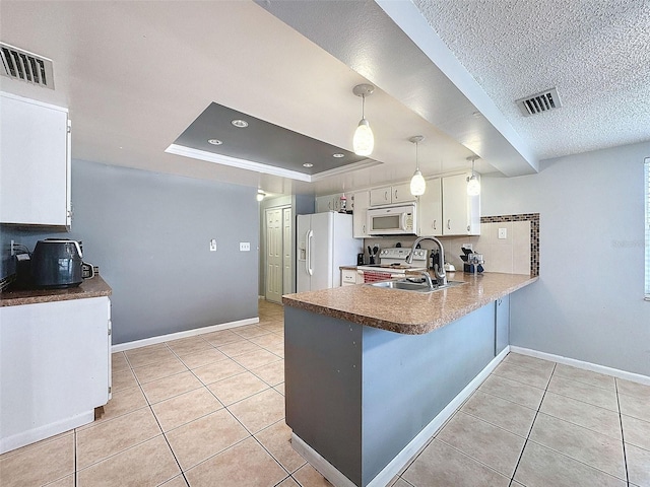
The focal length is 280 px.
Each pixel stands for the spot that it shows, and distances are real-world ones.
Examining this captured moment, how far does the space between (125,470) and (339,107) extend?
2411 mm

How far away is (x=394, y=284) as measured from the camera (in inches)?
90.5

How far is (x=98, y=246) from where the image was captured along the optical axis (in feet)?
10.1

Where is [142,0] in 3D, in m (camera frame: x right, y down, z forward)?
(-0.65, -0.87, 1.02)

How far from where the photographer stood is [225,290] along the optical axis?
406 cm

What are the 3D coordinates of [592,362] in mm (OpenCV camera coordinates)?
(2619, 1168, 2775)

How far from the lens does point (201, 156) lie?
296 centimetres

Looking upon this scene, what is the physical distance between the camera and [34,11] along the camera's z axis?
109cm

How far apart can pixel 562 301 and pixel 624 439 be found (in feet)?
4.75

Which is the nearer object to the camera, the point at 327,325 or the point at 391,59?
the point at 391,59

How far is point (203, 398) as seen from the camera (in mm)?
2230

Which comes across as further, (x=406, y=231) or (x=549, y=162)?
(x=406, y=231)

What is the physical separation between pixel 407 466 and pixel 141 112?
270 cm

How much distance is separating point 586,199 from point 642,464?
2.21m

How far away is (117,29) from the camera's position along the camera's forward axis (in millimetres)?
1165

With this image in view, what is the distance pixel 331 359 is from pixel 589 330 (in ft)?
9.56

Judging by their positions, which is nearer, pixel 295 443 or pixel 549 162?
pixel 295 443

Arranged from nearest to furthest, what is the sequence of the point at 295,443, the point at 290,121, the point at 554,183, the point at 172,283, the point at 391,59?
the point at 391,59 < the point at 295,443 < the point at 290,121 < the point at 554,183 < the point at 172,283

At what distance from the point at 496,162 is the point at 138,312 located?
4163 millimetres

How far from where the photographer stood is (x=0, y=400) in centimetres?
161

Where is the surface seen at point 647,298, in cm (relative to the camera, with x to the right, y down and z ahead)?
(283, 49, 249)

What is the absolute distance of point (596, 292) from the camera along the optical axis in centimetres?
274

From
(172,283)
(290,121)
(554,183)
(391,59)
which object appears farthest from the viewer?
(172,283)
